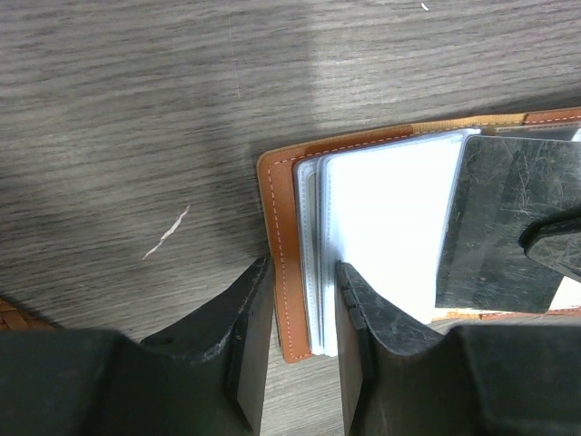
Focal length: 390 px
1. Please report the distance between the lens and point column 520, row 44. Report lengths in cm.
~13.4 centimetres.
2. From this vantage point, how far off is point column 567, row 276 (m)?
~0.152 metres.
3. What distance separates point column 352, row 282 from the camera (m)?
~0.114 metres.
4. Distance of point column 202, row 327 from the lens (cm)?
~8.3 centimetres.
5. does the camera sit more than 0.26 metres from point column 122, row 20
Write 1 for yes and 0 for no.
0
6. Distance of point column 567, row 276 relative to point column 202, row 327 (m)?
~0.148 metres.
